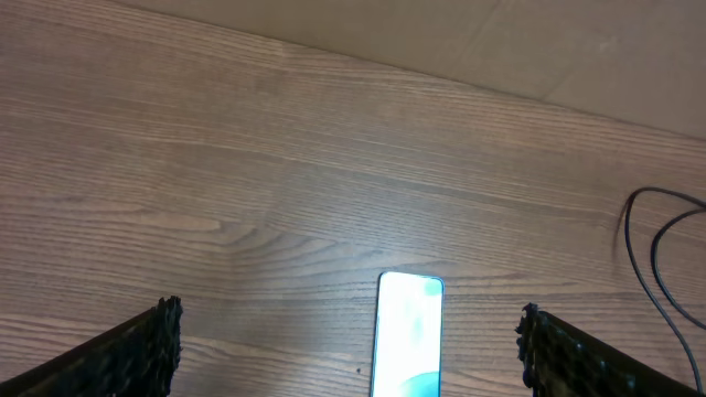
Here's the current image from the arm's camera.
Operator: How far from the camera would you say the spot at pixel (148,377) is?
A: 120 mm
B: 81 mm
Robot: B: 81 mm
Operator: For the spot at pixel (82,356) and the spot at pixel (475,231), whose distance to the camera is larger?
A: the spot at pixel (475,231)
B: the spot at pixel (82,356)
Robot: A: the spot at pixel (475,231)
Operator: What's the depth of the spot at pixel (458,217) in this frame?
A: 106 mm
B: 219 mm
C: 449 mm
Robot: C: 449 mm
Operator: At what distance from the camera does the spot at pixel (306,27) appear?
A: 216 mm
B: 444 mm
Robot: B: 444 mm
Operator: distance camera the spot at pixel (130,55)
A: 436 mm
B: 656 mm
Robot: A: 436 mm
